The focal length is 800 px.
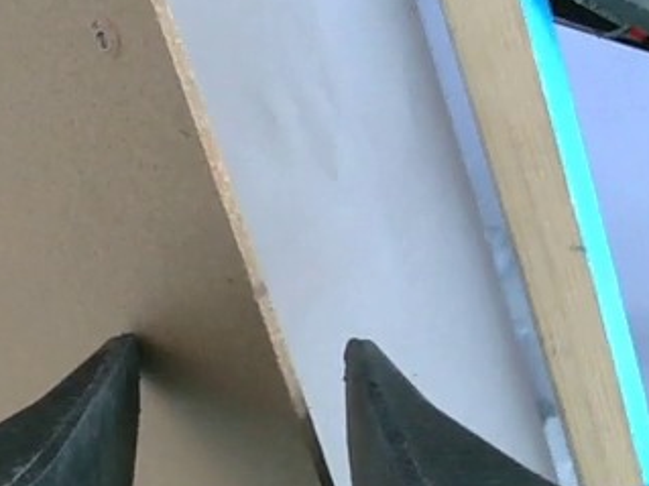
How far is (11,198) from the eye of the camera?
0.512ft

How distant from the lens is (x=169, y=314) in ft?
0.446

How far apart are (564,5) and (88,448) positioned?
140mm

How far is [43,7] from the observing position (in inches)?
4.80

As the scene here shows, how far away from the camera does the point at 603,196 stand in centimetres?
79.2

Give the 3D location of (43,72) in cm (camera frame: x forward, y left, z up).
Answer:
(13.0, 4.6, 2.8)

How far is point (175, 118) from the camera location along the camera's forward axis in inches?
4.45

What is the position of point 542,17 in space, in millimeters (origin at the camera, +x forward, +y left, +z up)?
(169, -45, 47)

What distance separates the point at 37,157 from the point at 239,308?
0.165ft

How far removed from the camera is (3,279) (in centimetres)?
17.6

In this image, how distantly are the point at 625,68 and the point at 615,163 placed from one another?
98 mm

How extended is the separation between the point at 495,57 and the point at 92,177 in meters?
0.088

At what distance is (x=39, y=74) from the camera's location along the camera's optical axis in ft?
0.429

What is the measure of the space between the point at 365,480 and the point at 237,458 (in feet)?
0.104

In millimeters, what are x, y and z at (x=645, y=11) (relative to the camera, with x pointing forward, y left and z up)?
(172, -68, 49)

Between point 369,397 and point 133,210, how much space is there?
0.049 meters

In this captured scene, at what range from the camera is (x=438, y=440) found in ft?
0.313

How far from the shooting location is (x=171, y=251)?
127mm
